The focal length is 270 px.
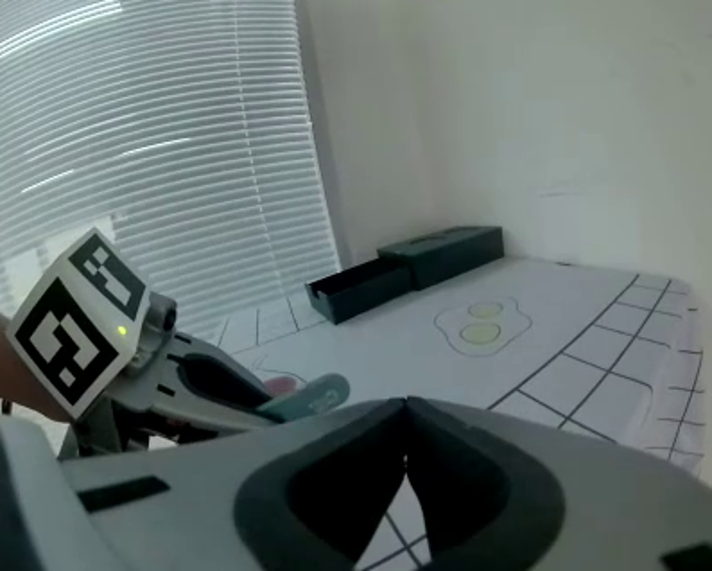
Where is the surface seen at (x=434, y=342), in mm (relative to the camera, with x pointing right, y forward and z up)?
(90, 303, -67)

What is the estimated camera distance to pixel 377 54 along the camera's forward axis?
22.98 inches

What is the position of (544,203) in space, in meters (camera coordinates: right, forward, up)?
(0.337, 0.402, 0.148)

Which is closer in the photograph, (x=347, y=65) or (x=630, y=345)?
(x=630, y=345)

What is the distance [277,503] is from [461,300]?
1.243ft

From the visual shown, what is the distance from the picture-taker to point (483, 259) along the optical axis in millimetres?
505

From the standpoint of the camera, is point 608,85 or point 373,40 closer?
point 608,85

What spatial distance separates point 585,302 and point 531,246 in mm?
226

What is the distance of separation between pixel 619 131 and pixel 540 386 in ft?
1.247

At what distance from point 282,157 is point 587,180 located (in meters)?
0.632

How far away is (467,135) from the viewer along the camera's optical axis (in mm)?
517

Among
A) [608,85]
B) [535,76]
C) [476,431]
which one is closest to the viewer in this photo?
[476,431]

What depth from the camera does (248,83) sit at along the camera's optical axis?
54.8 centimetres

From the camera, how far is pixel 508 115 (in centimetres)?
40.5

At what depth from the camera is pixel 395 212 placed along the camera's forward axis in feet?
2.239

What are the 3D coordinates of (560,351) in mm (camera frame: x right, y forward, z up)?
(193, 212, -67)

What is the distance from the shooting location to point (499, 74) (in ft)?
1.265

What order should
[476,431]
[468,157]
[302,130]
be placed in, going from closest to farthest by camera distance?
[476,431], [468,157], [302,130]

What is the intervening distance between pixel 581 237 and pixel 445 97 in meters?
0.448

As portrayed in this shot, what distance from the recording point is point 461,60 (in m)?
0.448

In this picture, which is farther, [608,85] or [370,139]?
[370,139]

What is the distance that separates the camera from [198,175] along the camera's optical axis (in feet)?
1.849

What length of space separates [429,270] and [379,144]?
0.382 m
